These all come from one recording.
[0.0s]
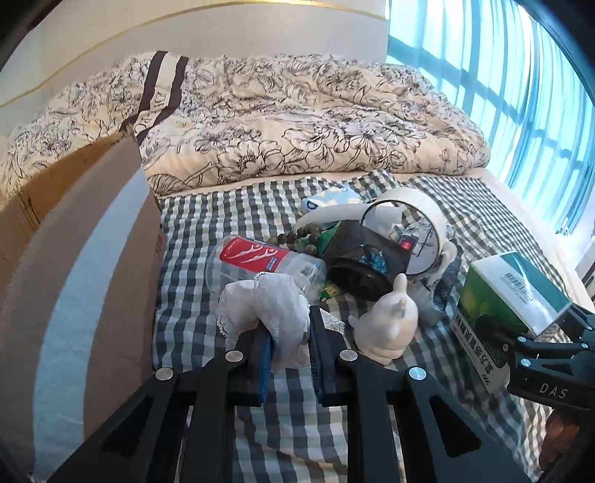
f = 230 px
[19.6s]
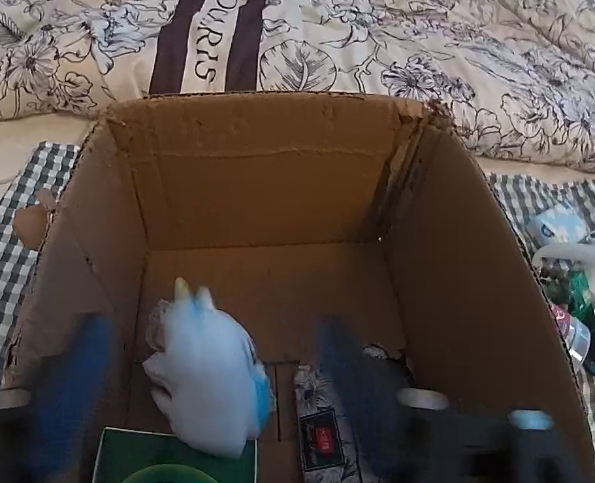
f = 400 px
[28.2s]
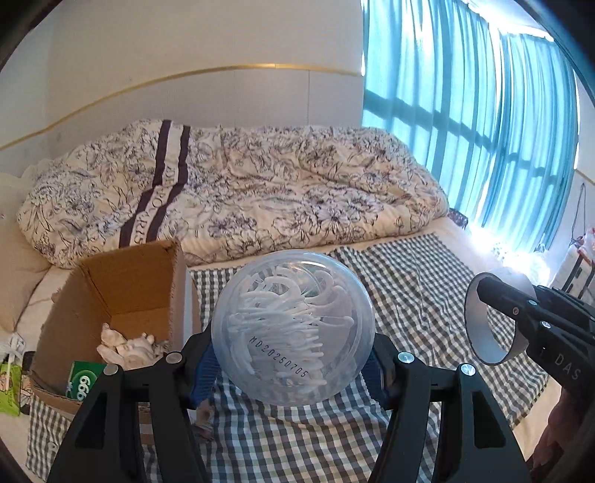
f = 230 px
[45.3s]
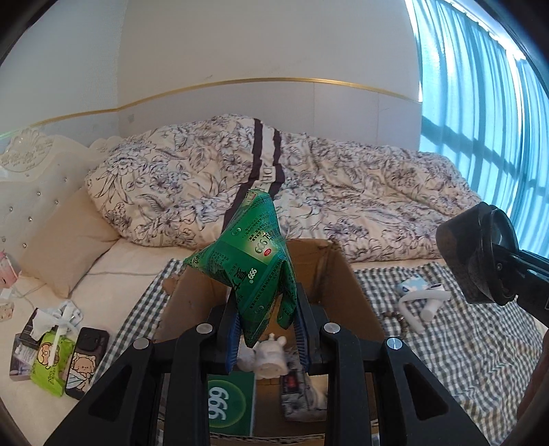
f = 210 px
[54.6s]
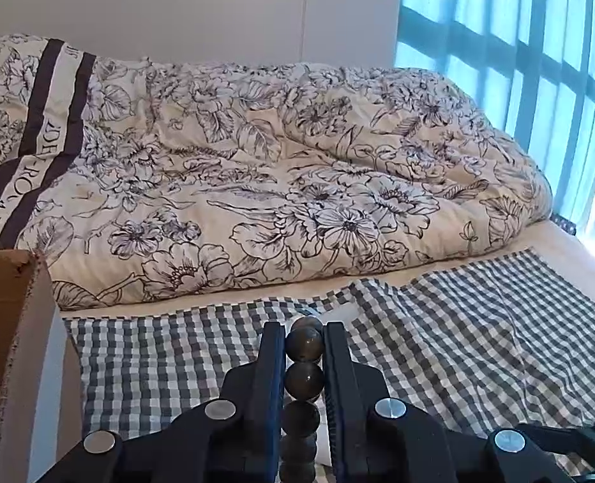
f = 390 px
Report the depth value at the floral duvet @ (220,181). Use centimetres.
about 62.1 cm
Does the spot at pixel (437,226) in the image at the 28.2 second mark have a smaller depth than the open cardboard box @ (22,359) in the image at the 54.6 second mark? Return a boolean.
false
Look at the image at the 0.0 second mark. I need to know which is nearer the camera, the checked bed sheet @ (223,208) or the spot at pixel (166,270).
the spot at pixel (166,270)
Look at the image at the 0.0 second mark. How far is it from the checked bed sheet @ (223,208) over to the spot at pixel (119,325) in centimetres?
about 23.3 cm
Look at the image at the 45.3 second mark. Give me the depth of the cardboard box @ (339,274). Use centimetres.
about 29.7 cm
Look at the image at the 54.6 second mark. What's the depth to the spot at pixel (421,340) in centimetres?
about 39.1 cm
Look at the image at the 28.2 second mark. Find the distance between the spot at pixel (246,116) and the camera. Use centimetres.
about 103.9 cm
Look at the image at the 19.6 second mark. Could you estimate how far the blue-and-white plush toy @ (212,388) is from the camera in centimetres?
about 16.4 cm
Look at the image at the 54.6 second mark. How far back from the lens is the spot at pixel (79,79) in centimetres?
about 70.7 cm
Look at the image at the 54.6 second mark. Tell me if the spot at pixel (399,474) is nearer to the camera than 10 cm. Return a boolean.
true
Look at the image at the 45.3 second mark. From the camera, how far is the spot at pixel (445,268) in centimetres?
about 43.9 cm
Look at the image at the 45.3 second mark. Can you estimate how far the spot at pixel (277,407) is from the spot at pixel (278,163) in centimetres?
about 77.9 cm
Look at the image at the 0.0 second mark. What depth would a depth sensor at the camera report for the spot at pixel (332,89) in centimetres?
about 51.7 cm
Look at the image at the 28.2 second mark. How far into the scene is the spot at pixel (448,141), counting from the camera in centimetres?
about 135.6 cm
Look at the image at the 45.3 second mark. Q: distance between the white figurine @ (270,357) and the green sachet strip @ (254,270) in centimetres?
about 22.2 cm
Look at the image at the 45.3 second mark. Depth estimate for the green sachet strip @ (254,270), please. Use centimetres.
about 9.3 cm
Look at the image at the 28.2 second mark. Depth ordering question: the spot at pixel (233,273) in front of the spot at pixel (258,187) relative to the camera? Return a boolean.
true
